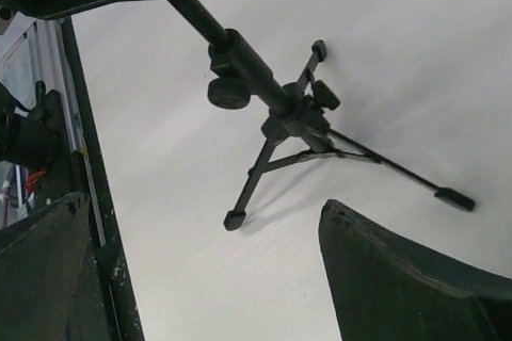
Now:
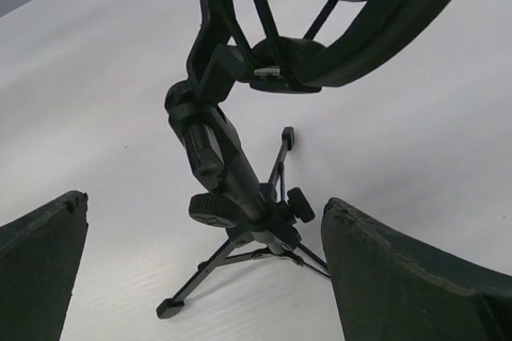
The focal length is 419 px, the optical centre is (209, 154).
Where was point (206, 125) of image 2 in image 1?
moved
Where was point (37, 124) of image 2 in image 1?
[127, 81]
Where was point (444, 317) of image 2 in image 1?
on the gripper
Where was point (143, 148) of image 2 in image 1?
hidden
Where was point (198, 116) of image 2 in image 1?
moved
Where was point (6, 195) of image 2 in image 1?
[115, 145]
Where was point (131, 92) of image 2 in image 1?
hidden
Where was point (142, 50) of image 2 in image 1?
out of view
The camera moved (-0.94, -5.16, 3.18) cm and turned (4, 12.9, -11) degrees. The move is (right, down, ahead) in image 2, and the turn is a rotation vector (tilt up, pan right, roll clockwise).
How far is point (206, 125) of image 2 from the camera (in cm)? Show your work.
Match in image 1: it moved, so can't triangulate
Depth by eye ≈ 14.1 cm
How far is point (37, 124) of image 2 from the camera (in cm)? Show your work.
Match in image 1: (127, 81)
Lens distortion: small
With the camera's turn undone = (127, 81) rotated by (-4, -12.9, 11) degrees = (39, 82)
Parallax in y = 82 - 124 = -42 px
Pixels from centre = 82 - 154 = -72 px
Depth = (focal length · move down - pixels from centre · move ahead) / parallax = (419 · (-5.16) - (-72) · 3.18) / (-42) = (-2162.04 - (-228.96)) / (-42) = -1933.08 / (-42) = 46.0 cm
